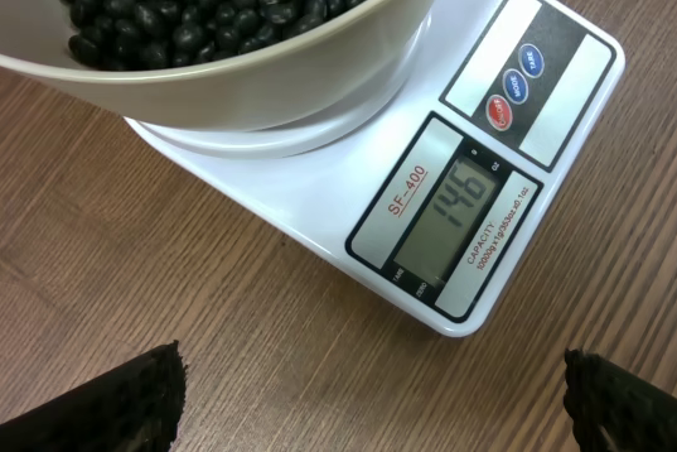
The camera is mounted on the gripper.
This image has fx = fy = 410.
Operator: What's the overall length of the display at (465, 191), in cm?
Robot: 5.1 cm.
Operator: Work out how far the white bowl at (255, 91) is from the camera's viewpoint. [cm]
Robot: 9.6 cm.
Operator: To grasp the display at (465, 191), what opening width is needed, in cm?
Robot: 2.0 cm.
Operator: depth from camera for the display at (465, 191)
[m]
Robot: 0.165 m.
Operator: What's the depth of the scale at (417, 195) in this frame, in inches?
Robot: 6.4 in.
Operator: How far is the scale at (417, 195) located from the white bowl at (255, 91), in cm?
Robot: 8.3 cm.
